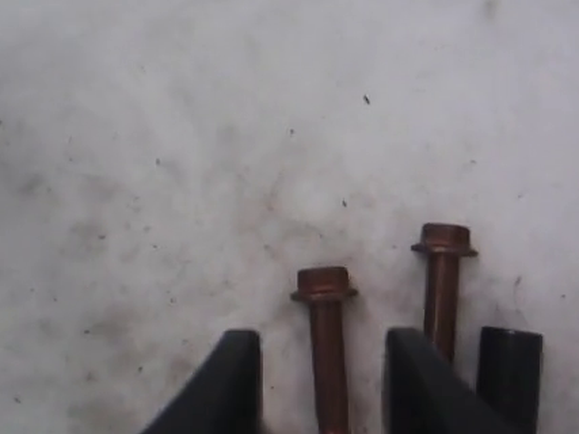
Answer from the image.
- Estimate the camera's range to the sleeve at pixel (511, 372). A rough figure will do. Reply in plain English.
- The distance between the lens and the sleeve at pixel (511, 372) is 188 millimeters.
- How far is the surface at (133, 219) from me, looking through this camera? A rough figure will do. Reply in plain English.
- The surface at (133, 219) lies at roughly 213 millimeters from the camera.
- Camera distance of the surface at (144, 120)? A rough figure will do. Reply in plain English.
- The camera is separated from the surface at (144, 120) by 218 millimeters.
